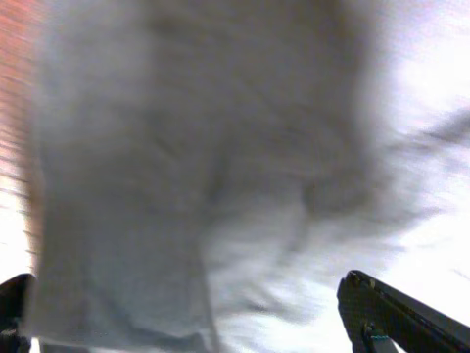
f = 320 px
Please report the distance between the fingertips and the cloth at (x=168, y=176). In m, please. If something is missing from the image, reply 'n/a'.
0.05
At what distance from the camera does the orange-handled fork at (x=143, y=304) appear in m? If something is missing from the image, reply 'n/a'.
n/a
